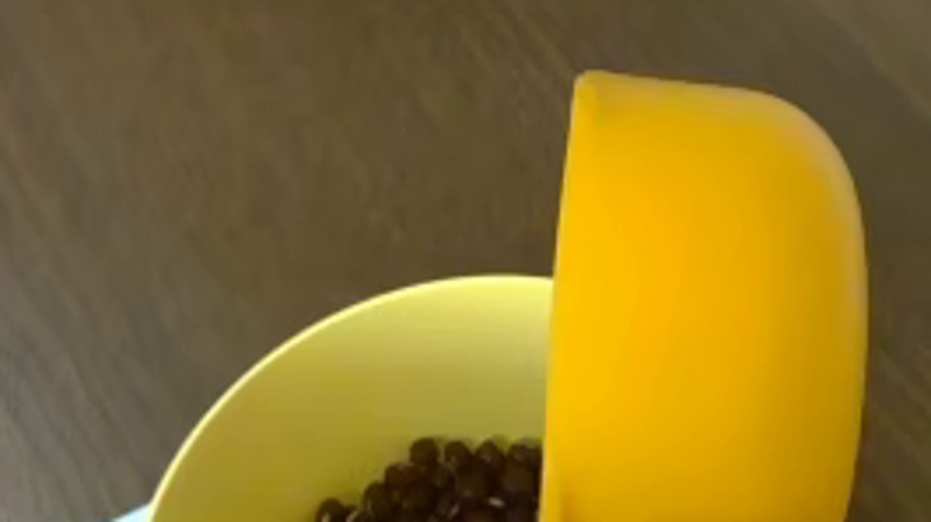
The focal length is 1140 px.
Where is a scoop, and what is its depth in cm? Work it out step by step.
Location: (708, 282)
Edge pixels: (546, 442), (850, 461)
Apparent size = √((850 - 546)² + (461 - 442)²) = 305 px
Physical size ≈ 2.9 cm
Distance from the camera = focal length × physical size / apparent size = 1140 × 2.9 / 305 = 10.8 cm
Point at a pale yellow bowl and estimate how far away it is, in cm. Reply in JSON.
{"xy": [421, 366], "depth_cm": 22.7}
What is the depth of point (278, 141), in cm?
34.9
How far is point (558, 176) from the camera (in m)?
0.342
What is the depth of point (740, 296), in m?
0.103
